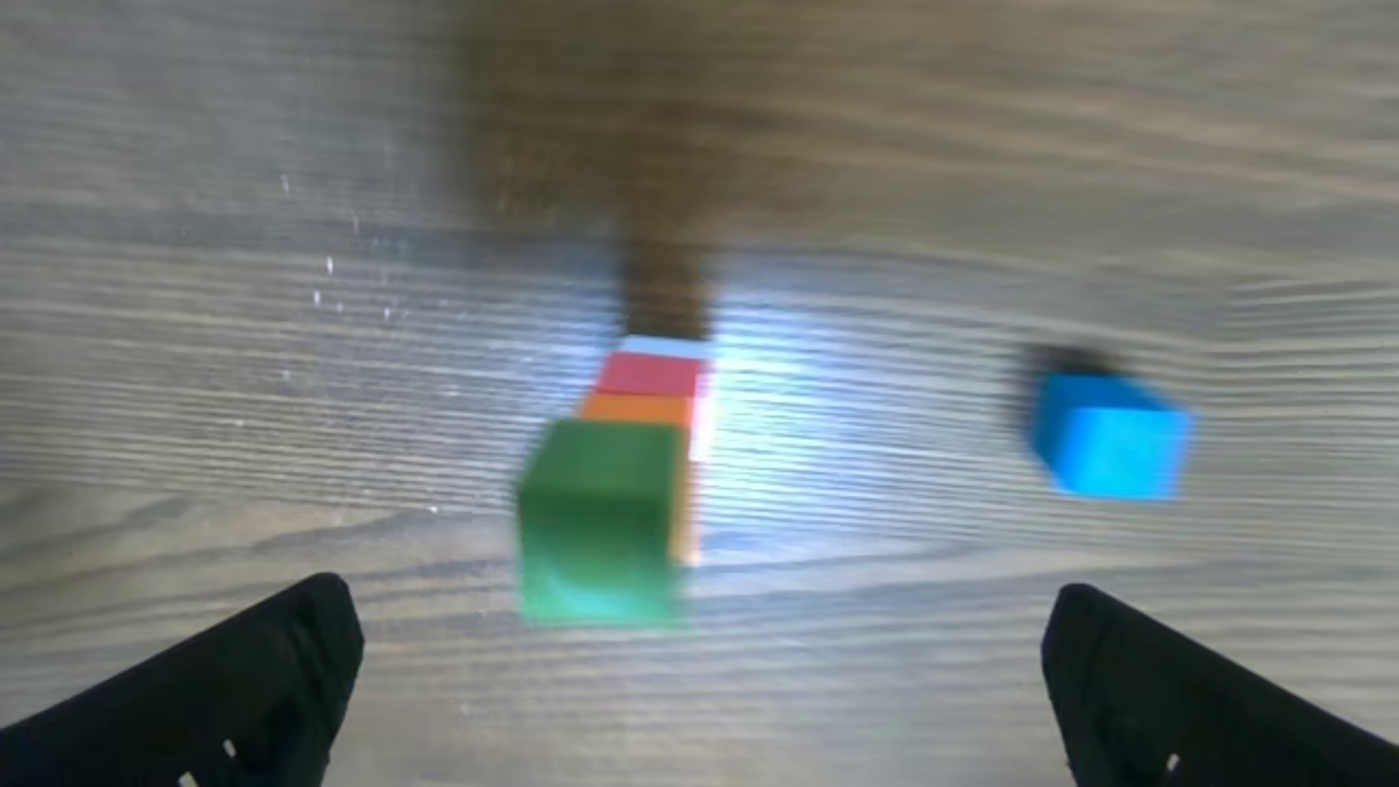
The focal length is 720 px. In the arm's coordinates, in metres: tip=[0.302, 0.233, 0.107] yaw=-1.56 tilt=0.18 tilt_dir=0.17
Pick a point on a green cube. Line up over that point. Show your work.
Green cube: at (602, 521)
Going straight down, the gripper lands at: (714, 381)
Error right in the image ≈ -0.016 m
Error up in the image ≈ 0.007 m, ignoring height (the point only appears below the landing spot because of the viewpoint)
Image right, in the arm's axes = (cos(yaw), sin(yaw)) = (cos(-1.56), sin(-1.56)) = (0.011, -1.000)
Image up, in the arm's axes = (-sin(yaw), cos(yaw)) = (1.000, 0.011)
Move = error right × image right + error up × image up = -0.016 × (0.011, -1.000) + 0.007 × (1.000, 0.011) = (0.007, 0.016) m
Goal = tip + move = (0.302, 0.233) + (0.007, 0.016) = (0.309, 0.249) m
Distance to move = √(0.007² + 0.016²) = 0.017 m
Lined up before moving (within 0.02 m)? 0.017 < 0.02, so yes
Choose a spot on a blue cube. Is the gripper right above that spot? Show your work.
Blue cube: at (1111, 438)
Going straight down, the gripper lands at: (714, 381)
Error right in the image ≈ 0.105 m
Error up in the image ≈ -0.005 m
Image right, in the arm's axes = (cos(yaw), sin(yaw)) = (cos(-1.56), sin(-1.56)) = (0.011, -1.000)
Image up, in the arm's axes = (-sin(yaw), cos(yaw)) = (1.000, 0.011)
Move = error right × image right + error up × image up = 0.105 × (0.011, -1.000) + (-0.005) × (1.000, 0.011) = (-0.004, -0.105) m
Goal = tip + move = (0.302, 0.233) + (-0.004, -0.105) = (0.298, 0.128) m
Distance to move = √((-0.004)² + (-0.105)²) = 0.105 m
Lined up (within 0.02 m)? 0.105 ≥ 0.02, so no
